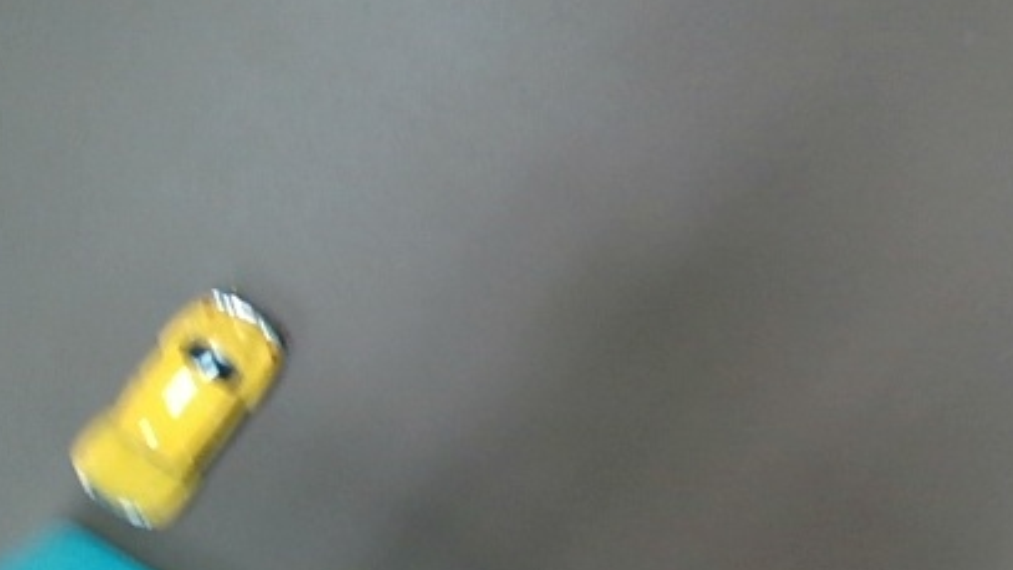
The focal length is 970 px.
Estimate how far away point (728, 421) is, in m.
0.412
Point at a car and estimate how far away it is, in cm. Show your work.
Location: (180, 409)
Endpoints: (134, 371), (226, 444)
Span in pixels = √((226 - 134)² + (444 - 371)²) = 117 px
Physical span ≈ 4.3 cm
Distance = focal length · physical span / span in pixels = 970 · 4.3 / 117 = 35.6 cm
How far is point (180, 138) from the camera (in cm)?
35.8
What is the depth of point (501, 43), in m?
0.363
